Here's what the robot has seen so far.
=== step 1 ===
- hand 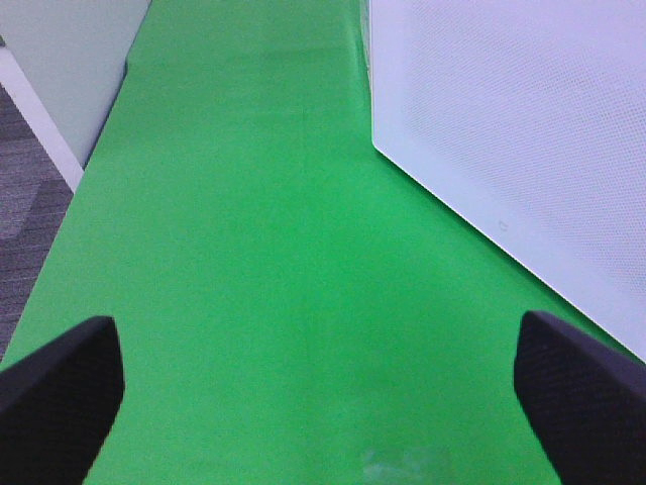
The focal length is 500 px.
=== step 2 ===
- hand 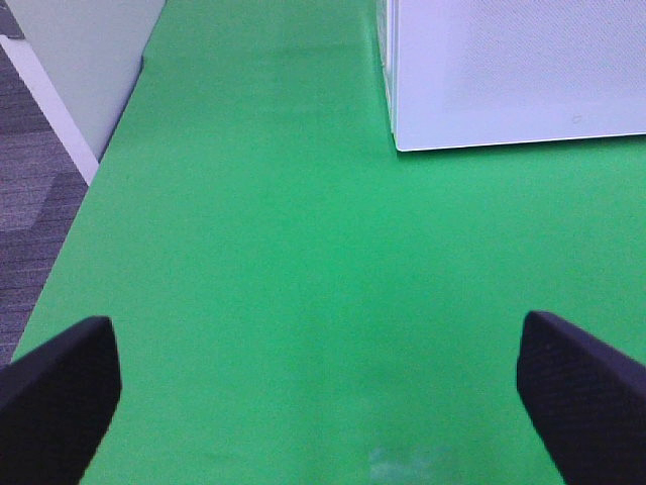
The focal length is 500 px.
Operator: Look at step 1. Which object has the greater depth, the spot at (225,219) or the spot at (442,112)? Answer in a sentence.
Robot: For the spot at (225,219) versus the spot at (442,112), the deeper object is the spot at (225,219).
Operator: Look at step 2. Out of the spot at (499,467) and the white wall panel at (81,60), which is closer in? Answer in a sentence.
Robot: Between the spot at (499,467) and the white wall panel at (81,60), the lens is nearest to the spot at (499,467).
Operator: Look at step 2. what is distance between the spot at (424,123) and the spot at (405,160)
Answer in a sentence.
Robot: The 3D distance between the spot at (424,123) and the spot at (405,160) comes to 5.0 cm.
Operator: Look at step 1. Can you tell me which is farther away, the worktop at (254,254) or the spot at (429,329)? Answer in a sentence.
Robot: Checking the worktop at (254,254) against the spot at (429,329), the farther from the camera turns out to be the worktop at (254,254).
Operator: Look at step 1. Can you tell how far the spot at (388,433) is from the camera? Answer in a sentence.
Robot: Along the camera's viewing axis, the spot at (388,433) is 35.5 cm out.
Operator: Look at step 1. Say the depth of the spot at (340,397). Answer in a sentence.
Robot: The camera sees the spot at (340,397) at a depth of 37.6 cm.
